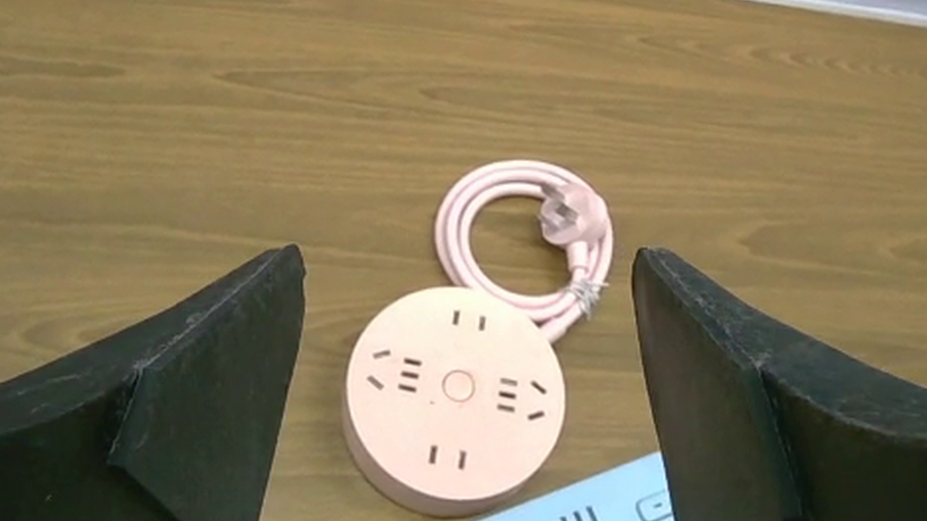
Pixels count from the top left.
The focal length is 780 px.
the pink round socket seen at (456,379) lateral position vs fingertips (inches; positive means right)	-0.5
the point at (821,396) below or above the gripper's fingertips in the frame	below
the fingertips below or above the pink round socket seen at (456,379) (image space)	above
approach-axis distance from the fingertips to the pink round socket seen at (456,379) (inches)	2.7
